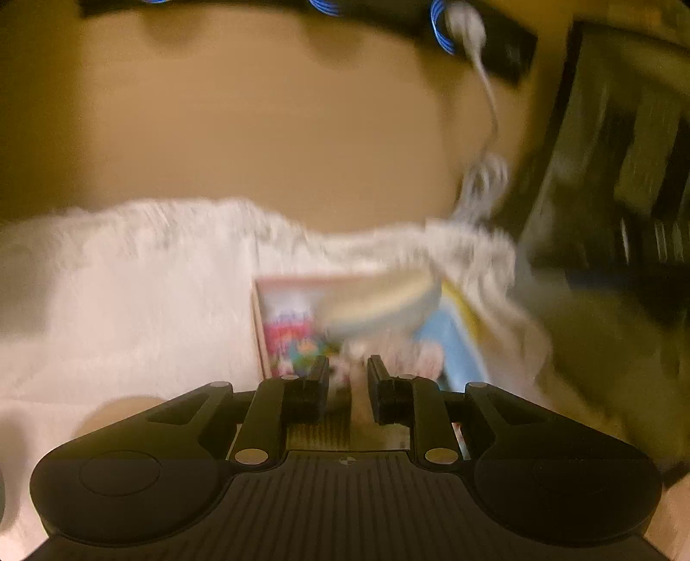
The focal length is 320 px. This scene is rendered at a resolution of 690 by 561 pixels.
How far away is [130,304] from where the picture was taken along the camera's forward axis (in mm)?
236

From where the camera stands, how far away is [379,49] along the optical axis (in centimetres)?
26.0

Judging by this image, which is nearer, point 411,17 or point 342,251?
point 411,17

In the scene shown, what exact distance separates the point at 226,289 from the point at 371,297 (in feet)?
0.49

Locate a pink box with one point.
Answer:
(276,319)

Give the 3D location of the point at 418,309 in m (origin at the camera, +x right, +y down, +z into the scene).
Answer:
(0.046, 0.017, 0.213)

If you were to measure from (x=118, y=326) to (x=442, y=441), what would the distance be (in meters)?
0.28

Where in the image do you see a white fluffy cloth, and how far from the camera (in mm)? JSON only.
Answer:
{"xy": [129, 294], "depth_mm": 236}

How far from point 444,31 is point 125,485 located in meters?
0.36

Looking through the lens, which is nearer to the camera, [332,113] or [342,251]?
[332,113]

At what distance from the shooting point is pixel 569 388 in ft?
0.93

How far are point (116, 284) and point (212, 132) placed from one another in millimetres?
165

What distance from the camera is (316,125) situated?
0.29 metres

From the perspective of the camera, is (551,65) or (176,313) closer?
(176,313)

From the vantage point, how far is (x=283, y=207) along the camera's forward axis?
32.8 cm

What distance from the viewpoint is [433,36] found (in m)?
0.25

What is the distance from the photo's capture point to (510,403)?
3.04 inches

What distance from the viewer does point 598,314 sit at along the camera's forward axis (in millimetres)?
288

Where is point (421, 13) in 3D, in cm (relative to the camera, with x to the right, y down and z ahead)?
(7.2, -26.6, 22.7)
